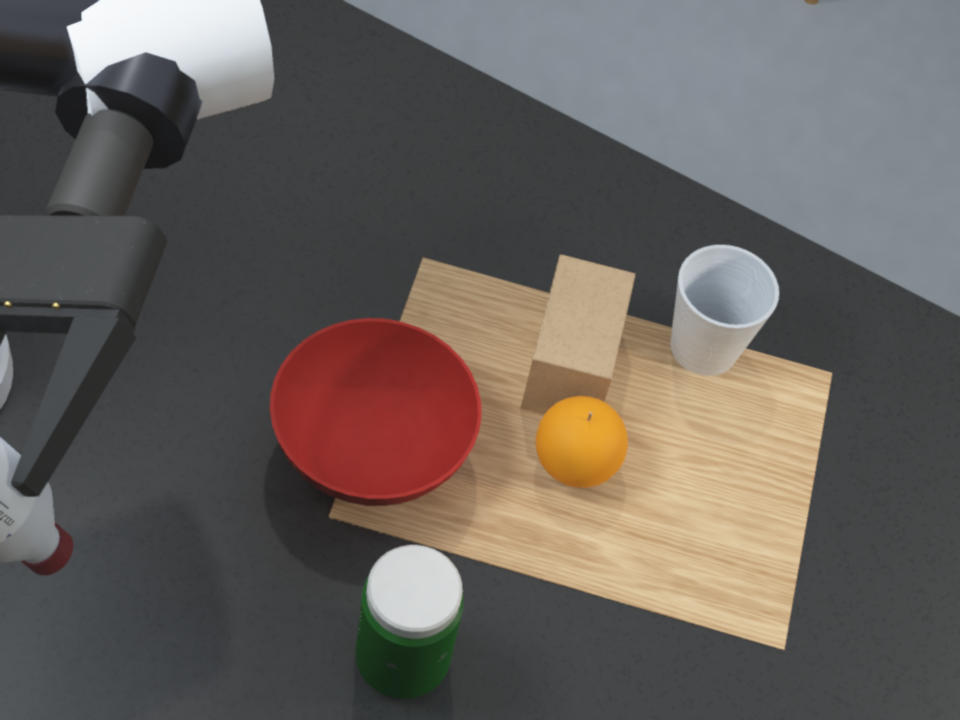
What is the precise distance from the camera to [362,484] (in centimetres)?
130.1

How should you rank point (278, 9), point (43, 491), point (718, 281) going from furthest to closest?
point (278, 9) > point (718, 281) > point (43, 491)

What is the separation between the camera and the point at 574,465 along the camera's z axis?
1281mm

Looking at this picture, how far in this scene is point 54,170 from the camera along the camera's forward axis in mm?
1446

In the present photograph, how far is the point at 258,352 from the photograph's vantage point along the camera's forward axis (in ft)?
4.481

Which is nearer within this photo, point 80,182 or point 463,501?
point 80,182

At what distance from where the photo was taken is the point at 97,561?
1.248 m

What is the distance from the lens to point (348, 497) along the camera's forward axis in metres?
1.237

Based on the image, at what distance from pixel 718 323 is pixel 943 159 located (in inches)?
60.43

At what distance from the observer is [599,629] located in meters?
1.263

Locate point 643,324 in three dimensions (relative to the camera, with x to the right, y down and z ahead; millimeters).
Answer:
(141, -31, 1424)

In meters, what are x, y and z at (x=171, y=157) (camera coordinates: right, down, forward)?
(-0.195, -0.128, 1.048)

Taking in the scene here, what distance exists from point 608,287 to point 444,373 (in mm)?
151

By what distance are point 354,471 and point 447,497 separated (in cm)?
7.6

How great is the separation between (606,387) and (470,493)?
13.7cm

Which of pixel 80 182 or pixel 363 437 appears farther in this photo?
pixel 363 437

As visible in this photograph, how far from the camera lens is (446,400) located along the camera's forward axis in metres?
1.329
